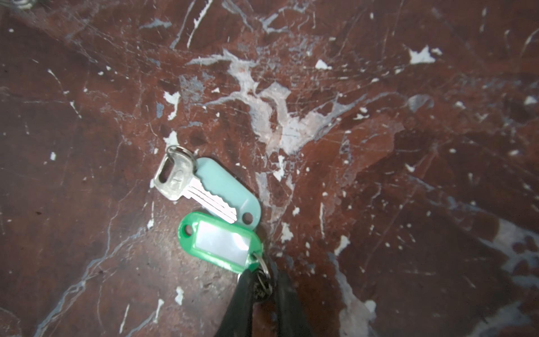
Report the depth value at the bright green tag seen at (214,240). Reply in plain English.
Looks like 0.101 meters.
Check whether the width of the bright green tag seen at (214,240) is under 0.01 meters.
no
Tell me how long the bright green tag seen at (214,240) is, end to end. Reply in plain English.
close to 0.045 meters
